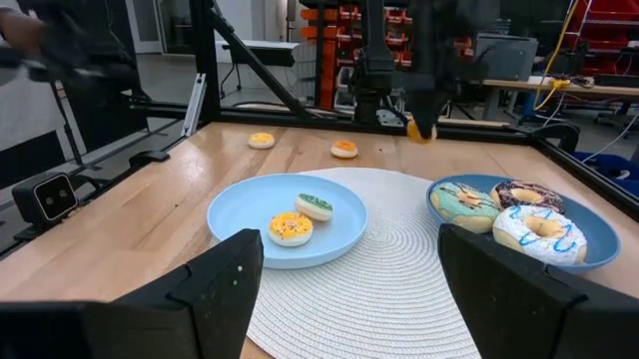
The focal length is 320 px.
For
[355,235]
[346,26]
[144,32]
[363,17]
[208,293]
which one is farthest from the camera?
[144,32]

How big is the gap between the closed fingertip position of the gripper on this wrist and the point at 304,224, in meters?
0.25

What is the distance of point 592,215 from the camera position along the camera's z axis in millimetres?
370

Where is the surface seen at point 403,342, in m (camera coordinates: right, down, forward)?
(0.065, 0.125, 0.248)

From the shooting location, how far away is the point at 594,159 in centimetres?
243.9

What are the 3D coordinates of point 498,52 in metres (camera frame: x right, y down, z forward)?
(1.121, -0.812, 2.010)

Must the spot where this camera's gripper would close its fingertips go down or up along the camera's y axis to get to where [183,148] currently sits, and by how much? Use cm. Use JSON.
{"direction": "up", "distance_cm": 8.2}

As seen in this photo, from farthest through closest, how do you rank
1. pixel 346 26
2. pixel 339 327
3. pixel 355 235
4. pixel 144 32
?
pixel 144 32, pixel 346 26, pixel 355 235, pixel 339 327

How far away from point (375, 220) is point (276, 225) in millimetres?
129

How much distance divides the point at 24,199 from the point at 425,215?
463 mm

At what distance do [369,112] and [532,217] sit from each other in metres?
0.43

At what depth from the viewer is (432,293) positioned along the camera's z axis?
0.29m

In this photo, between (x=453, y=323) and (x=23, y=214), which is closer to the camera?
(x=453, y=323)

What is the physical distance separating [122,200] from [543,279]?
1.554ft

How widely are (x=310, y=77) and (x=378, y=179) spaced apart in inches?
94.53

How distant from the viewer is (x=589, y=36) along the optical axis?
10.498ft

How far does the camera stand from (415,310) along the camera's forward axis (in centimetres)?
27.6

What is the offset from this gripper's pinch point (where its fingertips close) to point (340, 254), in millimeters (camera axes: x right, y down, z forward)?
(10, 56, 217)

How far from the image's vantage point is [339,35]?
2339mm

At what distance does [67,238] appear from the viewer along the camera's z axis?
1.150 feet

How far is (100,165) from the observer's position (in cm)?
259.4

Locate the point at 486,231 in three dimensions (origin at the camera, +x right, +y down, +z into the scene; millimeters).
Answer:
(188, 57, 363)

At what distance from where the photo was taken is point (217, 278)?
0.223 feet

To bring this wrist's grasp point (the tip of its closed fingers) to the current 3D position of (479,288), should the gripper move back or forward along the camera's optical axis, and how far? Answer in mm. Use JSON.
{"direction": "back", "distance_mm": 26}

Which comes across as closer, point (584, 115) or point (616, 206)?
point (616, 206)

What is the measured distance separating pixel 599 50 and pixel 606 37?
12.4 cm

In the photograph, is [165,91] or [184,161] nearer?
[184,161]
